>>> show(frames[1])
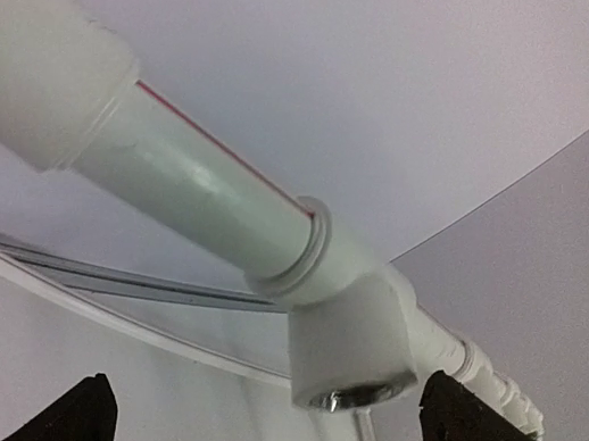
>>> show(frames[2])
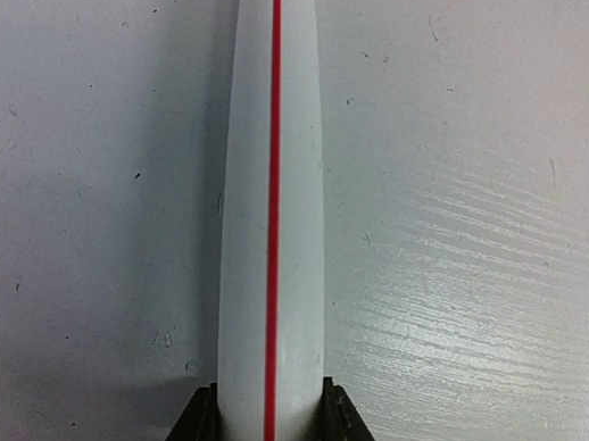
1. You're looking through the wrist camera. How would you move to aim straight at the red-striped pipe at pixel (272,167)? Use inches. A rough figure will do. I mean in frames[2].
Lining up the fingers on the red-striped pipe at pixel (272,167) means moving them 0in left and 2in up.
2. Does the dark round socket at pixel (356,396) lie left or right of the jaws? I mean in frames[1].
For alignment with the dark round socket at pixel (356,396), the direction of travel is right.
